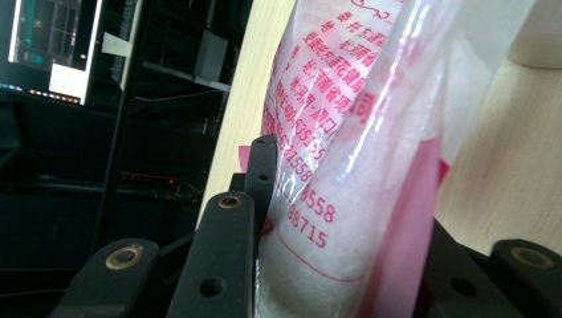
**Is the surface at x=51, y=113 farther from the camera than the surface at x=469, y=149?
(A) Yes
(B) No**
A

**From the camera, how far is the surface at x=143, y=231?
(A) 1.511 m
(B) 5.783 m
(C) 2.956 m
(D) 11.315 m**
A

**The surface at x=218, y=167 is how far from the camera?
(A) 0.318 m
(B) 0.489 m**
B

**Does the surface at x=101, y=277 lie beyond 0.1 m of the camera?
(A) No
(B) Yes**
A

